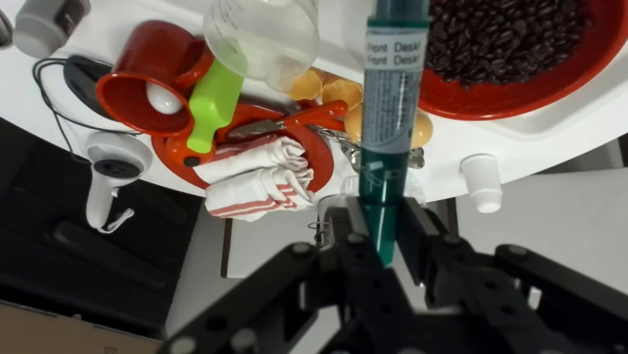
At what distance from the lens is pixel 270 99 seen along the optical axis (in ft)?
1.42

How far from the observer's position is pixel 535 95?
0.33 meters

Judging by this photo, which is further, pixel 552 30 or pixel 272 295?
pixel 552 30

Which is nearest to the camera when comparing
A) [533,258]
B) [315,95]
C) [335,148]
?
[533,258]

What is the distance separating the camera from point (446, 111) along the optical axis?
0.35 meters

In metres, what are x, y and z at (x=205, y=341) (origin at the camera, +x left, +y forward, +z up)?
(0.025, 0.085, -0.037)

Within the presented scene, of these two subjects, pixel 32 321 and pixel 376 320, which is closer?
pixel 376 320

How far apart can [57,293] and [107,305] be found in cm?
14.3

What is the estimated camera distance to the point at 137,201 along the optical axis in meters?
0.96

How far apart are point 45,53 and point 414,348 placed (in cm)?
35.9

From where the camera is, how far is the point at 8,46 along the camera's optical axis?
0.40 m

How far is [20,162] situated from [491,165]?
0.80 m

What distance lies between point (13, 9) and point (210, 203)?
0.30 metres

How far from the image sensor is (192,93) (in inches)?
12.91

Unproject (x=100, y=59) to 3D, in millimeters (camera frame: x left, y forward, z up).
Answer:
(230, 402, 127)

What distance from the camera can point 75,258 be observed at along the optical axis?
0.80 m

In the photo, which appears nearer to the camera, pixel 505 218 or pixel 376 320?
pixel 376 320

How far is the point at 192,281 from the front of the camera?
3.749ft

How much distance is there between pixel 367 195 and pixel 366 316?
76 millimetres

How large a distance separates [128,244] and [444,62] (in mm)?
876

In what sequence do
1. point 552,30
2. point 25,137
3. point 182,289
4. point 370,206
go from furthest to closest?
point 182,289 → point 25,137 → point 552,30 → point 370,206

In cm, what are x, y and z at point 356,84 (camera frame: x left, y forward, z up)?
(-4.1, 36.8, 9.1)

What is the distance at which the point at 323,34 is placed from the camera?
347mm
